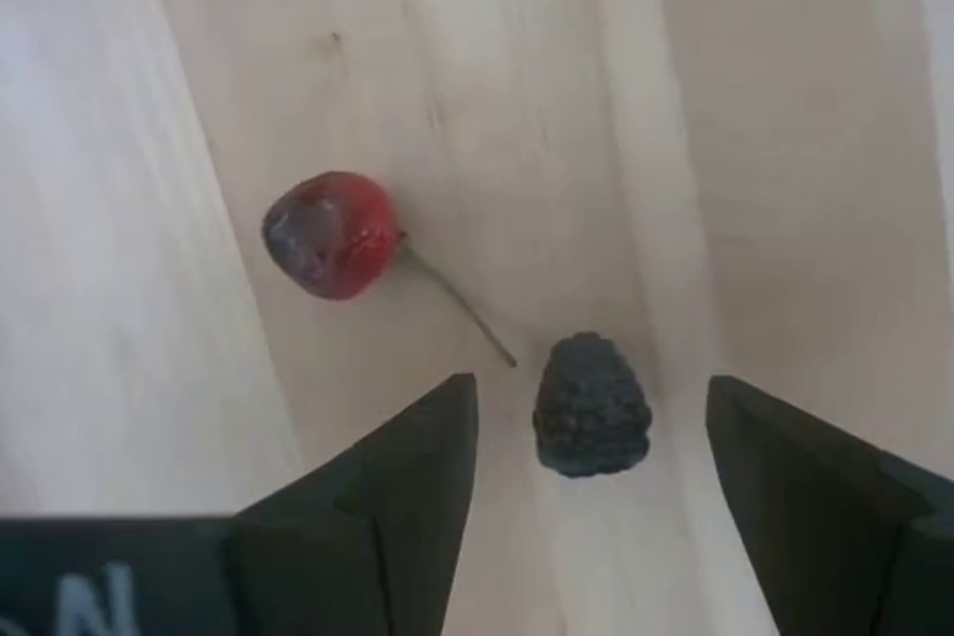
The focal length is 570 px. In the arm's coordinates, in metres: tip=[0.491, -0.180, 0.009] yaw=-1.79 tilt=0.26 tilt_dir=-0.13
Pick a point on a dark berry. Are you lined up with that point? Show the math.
Dark berry: pixel (592, 405)
Going straight down, the gripper lands at: (583, 413)
Error right in the image ≈ 0.002 m
Error up in the image ≈ 0.001 m
Image right, in the arm's axes = (cos(yaw), sin(yaw)) = (cos(-1.79), sin(-1.79)) = (-0.217, -0.976)
Image up, in the arm's axes = (-sin(yaw), cos(yaw)) = (0.976, -0.217)
Move = error right × image right + error up × image up = 0.002 × (-0.217, -0.976) + 0.001 × (0.976, -0.217) = (0.001, -0.002) m
Goal = tip + move = (0.491, -0.180) + (0.001, -0.002) = (0.492, -0.182) m
Distance to move = √(0.001² + (-0.002)²) = 0.002 m
Lined up (within 0.02 m)? 0.002 < 0.02, so yes
